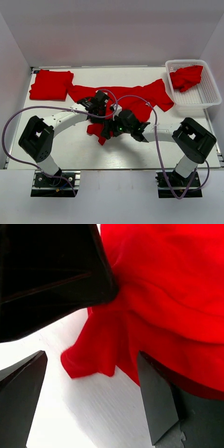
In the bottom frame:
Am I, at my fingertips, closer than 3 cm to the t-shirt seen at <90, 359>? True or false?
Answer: False.
